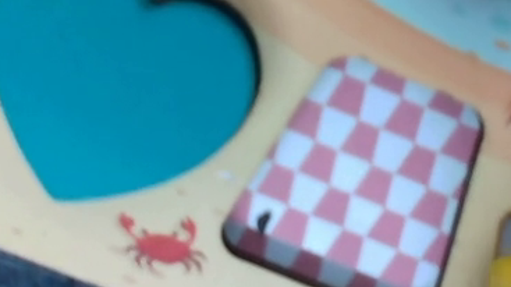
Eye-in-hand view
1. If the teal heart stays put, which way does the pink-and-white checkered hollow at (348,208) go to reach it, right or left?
left
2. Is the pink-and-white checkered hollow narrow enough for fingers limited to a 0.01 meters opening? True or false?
false
